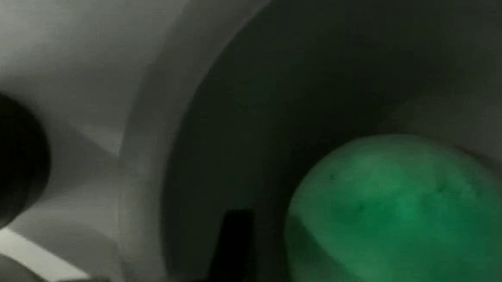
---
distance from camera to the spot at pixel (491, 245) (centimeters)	13.5
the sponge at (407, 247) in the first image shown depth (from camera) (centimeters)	13.5
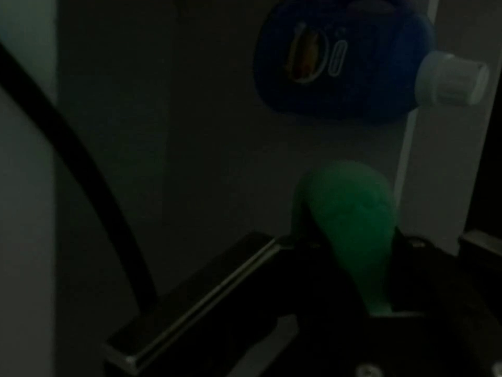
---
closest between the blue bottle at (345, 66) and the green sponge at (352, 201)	green sponge
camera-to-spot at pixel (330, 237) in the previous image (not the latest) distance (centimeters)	14.2
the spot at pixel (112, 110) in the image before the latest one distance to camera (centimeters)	15.2
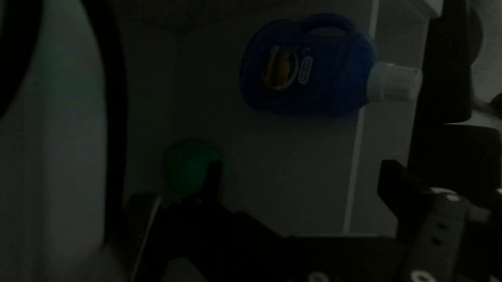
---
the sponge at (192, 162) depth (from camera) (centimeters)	30.1
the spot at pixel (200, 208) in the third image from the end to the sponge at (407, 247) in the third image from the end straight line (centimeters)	5.2
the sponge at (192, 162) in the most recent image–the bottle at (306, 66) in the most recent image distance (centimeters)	16.0
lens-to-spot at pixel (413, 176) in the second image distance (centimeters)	29.7
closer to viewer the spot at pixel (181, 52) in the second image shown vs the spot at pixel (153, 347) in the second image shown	spot at pixel (153, 347) in the second image shown
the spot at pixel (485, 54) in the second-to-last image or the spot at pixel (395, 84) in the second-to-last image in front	spot at pixel (395, 84) in the second-to-last image
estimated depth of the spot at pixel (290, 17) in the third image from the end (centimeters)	13.9
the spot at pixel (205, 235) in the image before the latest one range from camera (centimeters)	34.9
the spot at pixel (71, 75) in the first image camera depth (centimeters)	15.2
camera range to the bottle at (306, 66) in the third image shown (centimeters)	20.1
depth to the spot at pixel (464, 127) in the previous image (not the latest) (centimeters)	27.7
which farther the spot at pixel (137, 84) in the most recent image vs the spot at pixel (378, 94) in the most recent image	spot at pixel (137, 84) in the most recent image
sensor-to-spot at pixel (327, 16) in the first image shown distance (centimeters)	13.8
